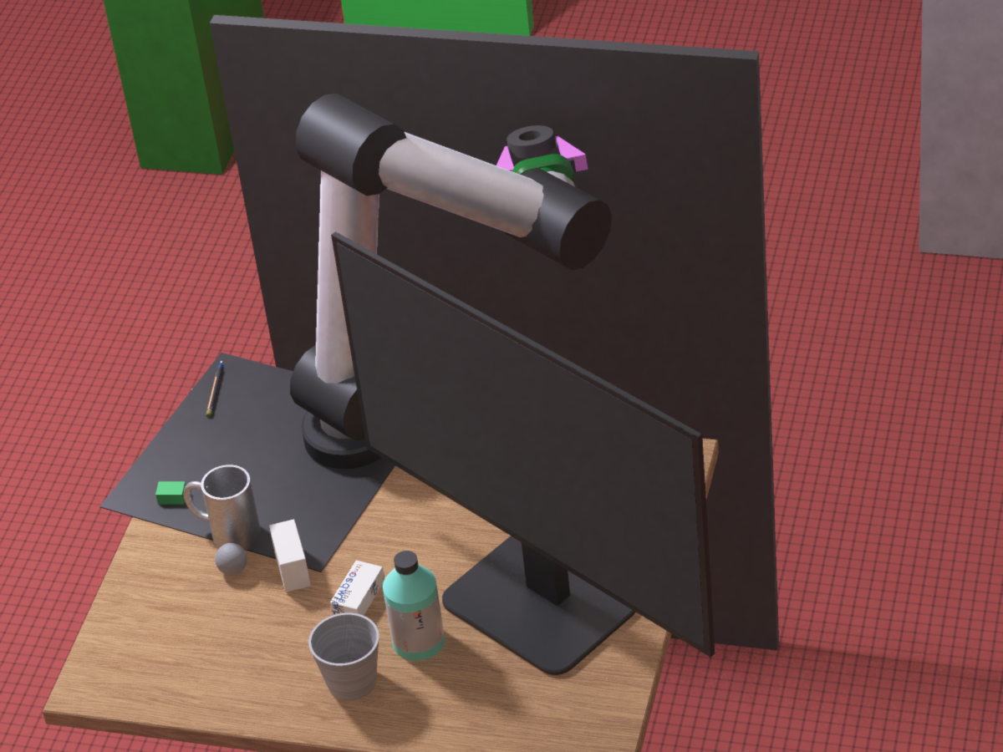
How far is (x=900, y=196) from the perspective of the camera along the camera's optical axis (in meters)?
5.467

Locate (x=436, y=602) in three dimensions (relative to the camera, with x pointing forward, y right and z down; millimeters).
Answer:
(3579, -82, 288)

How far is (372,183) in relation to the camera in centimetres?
364.2

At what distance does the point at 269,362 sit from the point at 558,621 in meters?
1.749

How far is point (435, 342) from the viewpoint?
3480mm

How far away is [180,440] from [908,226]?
1930mm

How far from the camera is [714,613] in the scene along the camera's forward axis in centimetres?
460.1

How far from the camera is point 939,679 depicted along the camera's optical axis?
4549 millimetres

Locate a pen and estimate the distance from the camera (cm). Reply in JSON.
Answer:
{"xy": [214, 390], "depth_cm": 402.4}

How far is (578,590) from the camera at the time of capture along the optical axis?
3671mm

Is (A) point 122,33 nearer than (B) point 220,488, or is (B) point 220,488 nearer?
(B) point 220,488

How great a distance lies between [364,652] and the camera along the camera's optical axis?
141.80 inches

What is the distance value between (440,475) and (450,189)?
372 millimetres

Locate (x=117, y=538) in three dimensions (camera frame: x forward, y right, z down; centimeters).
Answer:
(495.9, -67.6, 28.6)

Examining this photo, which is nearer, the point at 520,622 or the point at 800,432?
the point at 520,622

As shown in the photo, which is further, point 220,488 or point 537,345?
point 220,488

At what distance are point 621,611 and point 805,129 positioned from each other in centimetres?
221.3

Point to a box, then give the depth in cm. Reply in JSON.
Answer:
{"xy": [358, 589], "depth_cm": 368.4}

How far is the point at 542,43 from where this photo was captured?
3902mm
